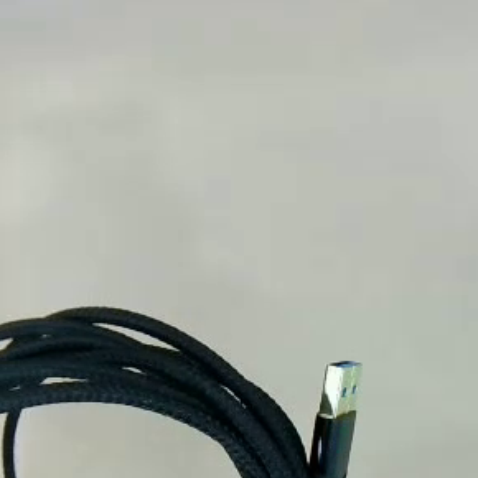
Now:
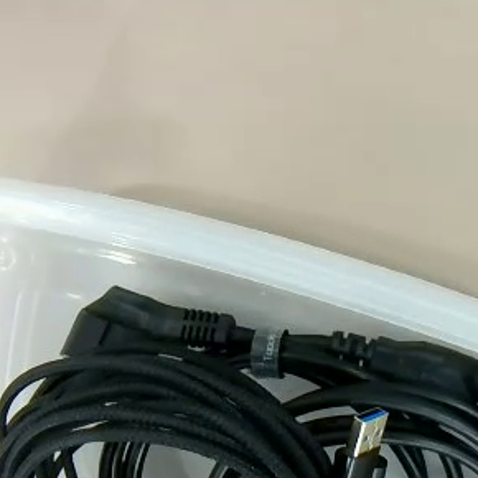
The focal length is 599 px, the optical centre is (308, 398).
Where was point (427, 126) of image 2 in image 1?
[208, 471]
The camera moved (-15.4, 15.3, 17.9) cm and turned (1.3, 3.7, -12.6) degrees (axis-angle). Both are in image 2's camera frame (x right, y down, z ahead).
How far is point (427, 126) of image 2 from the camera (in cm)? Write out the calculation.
Match in image 1: (208, 471)
Lens distortion: too large to triangulate
Depth: about 22.5 cm
